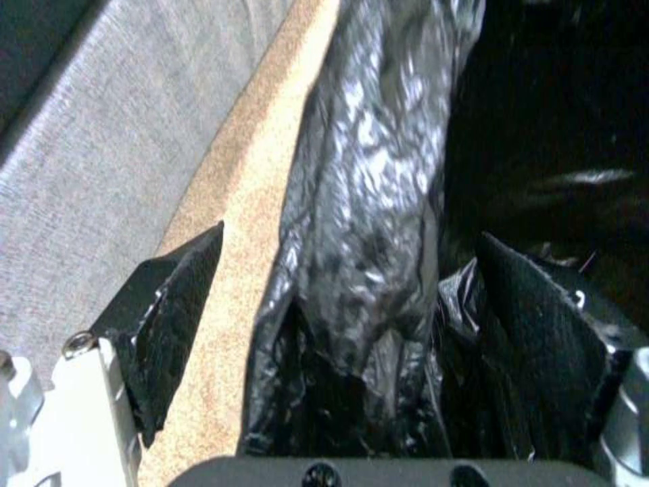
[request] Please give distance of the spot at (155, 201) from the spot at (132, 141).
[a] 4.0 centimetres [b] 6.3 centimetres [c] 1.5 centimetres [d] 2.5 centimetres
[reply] b
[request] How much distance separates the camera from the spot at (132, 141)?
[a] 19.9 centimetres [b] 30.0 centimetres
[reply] b
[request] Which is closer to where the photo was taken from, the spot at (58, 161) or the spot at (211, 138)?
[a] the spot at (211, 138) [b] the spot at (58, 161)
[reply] b
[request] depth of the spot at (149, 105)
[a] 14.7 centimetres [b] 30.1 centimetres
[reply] b
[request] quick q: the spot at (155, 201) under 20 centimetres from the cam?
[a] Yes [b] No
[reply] b
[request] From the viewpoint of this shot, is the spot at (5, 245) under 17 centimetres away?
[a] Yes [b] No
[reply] b
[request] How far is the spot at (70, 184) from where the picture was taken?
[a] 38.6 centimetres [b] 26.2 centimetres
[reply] b
